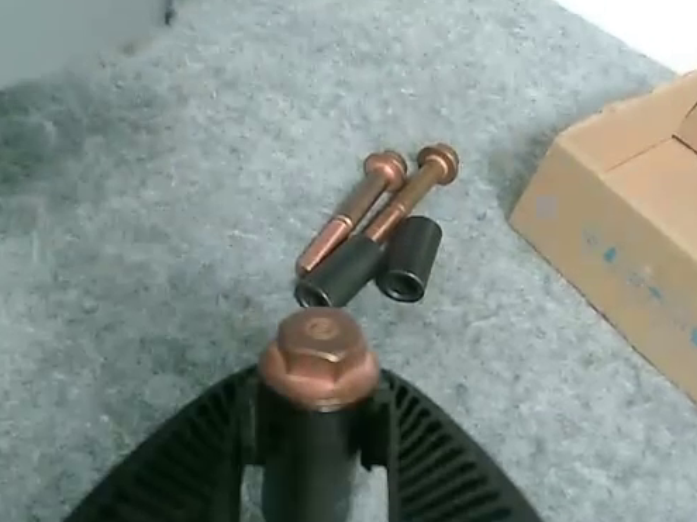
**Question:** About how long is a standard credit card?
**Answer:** A standard credit card is about 8.6 centimetres long.

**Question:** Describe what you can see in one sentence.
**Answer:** My gripper is holding a copper-coloured bolt in a black sleeve above a mottled grey surface, where two more bolts and two black sleeves lie near an open box.

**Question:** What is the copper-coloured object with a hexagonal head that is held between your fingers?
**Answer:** A flanged hex bolt

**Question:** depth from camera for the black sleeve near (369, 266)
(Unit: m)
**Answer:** roughly 0.235 m

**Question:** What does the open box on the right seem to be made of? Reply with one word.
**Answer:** Cardboard

